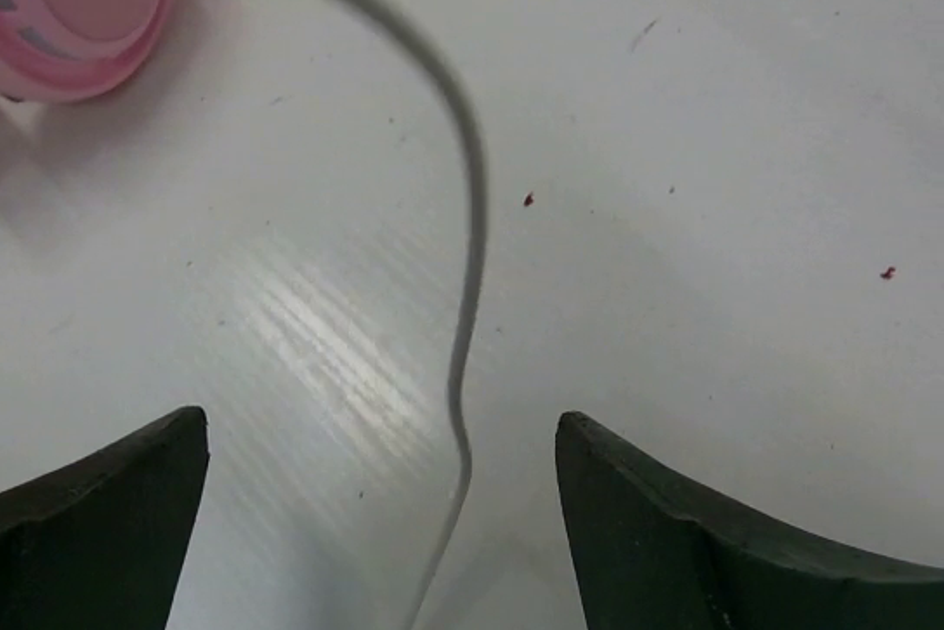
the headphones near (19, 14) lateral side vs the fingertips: Left
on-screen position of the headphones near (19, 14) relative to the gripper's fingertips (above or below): Above
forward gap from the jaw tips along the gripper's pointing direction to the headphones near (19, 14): 12.0 cm
